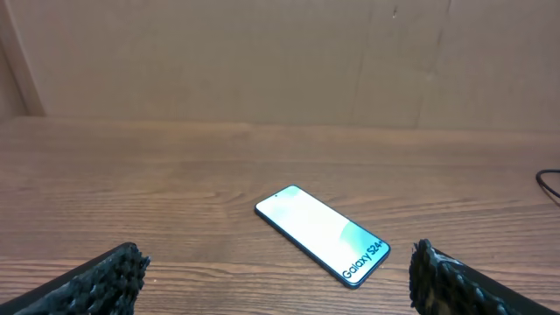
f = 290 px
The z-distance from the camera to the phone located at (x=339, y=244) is 12.4in.
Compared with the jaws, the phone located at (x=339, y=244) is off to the right.
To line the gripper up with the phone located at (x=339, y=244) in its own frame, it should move 2.6in to the right and 6.0in down.
